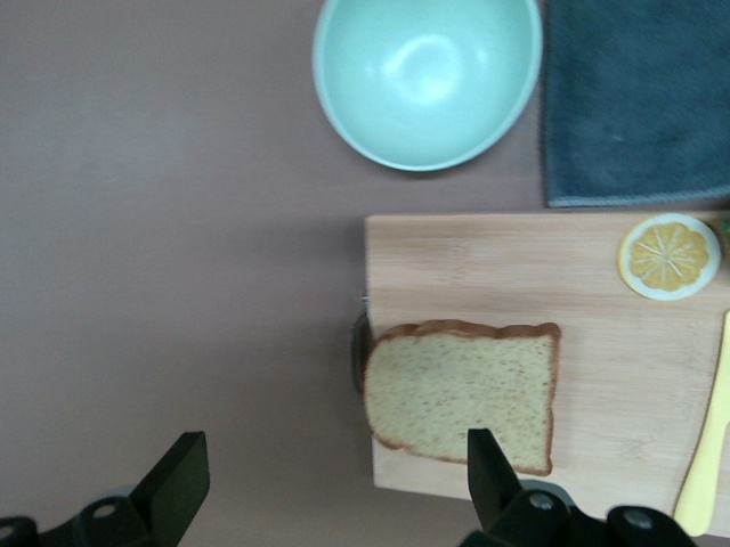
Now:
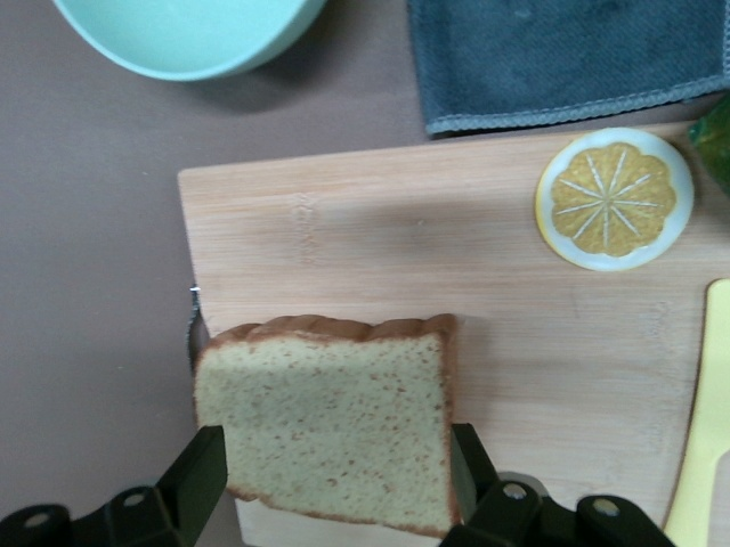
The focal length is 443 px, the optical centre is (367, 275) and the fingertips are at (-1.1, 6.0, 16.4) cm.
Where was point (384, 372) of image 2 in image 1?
[511, 359]
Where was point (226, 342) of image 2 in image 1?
[397, 336]
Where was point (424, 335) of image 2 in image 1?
[542, 336]
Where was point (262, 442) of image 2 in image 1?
[414, 407]
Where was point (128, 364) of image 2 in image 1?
[297, 349]
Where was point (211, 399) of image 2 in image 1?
[379, 375]
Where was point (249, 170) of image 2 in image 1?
[421, 220]
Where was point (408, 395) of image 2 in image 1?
[526, 375]
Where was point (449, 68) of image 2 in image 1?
[568, 167]
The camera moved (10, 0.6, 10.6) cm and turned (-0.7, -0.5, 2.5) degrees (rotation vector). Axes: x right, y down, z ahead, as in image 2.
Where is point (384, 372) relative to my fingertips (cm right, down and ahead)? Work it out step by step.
In image 1: (511, 359)
Lens distortion: small
Without the rotation = (511, 359) rotated by (0.7, 0.5, -2.5) degrees = (518, 347)
Parallax in x = 518 - 384 = 134 px
Pixels from centre = 518 - 367 = 151 px
Depth = (focal length * move right - pixels from centre * move ahead) / parallax = (443 * 10 - 151 * 10.6) / 134 = (4430 - 1600.6) / 134 = 2829.4 / 134 = 21.1 cm
Right of the camera = (x - centre x) * depth / focal length = (384 - 367) * 21.1 / 443 = 0.8 cm
Down from the camera = (y - centre y) * depth / focal length = (372 - 275) * 21.1 / 443 = 4.6 cm
Offset = (right, down, depth) - fingertips = (0.8, 4.6, 21.1) - (-1.1, 6.0, 16.4) = (1.9, -1.4, 4.7) cm
Between the fingers? no
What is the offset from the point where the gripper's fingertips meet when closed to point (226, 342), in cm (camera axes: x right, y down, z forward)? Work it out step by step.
In image 1: (397, 336)
Lens distortion: small
Without the rotation = (397, 336) rotated by (0.7, 0.5, -2.5) degrees = (403, 329)
Parallax in x = 403 - 226 = 177 px
Pixels from centre = 403 - 367 = 36 px
Depth = (focal length * move right - pixels from centre * move ahead) / parallax = (443 * 10 - 36 * 10.6) / 177 = (4430 - 381.6) / 177 = 4048.4 / 177 = 22.9 cm
Right of the camera = (x - centre x) * depth / focal length = (226 - 367) * 22.9 / 443 = -7.3 cm
Down from the camera = (y - centre y) * depth / focal length = (342 - 275) * 22.9 / 443 = 3.5 cm
Offset = (right, down, depth) - fingertips = (-7.3, 3.5, 22.9) - (-1.1, 6.0, 16.4) = (-6.2, -2.5, 6.5) cm
Between the fingers? no
